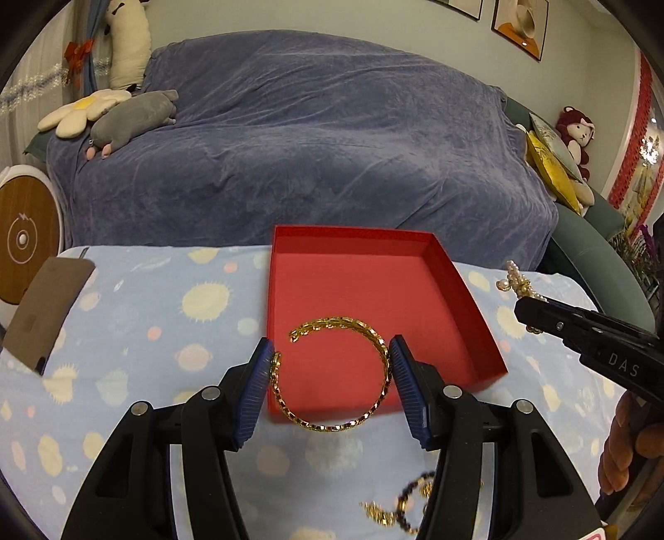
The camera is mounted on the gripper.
In this picture, how far from the camera is the spot at pixel column 282, row 82? Tell me briefly.
Approximately 83.6 cm.
From where the camera is, is the spot at pixel column 199, row 230 the more distant one compared to the spot at pixel column 150, row 332?
Yes
Estimate the true distance between the spot at pixel column 138, row 381 and the spot at pixel column 489, row 231. Tell me briefly.
106.6 cm or so.
